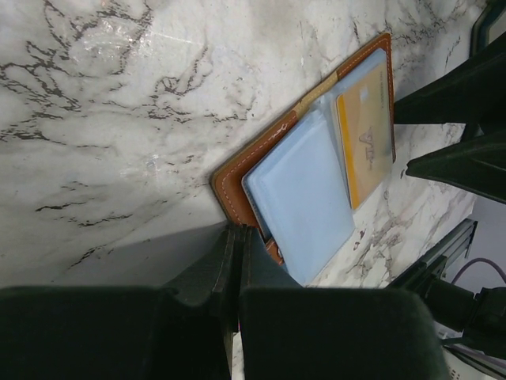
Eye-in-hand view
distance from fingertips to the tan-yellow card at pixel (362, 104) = 10.9 cm
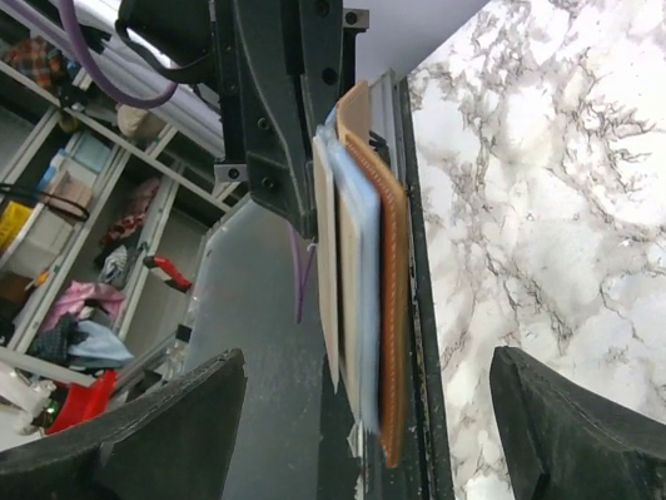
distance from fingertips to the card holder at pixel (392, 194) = 5.1 cm
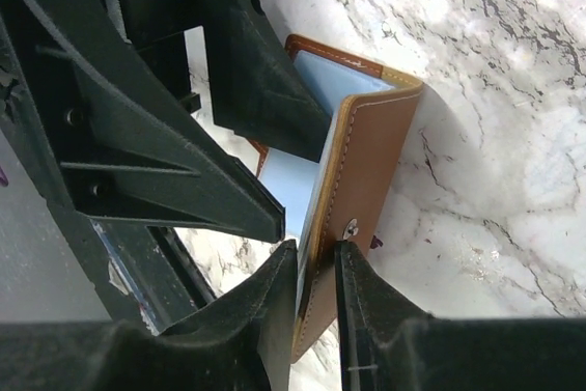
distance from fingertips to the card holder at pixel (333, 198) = 2.1 cm
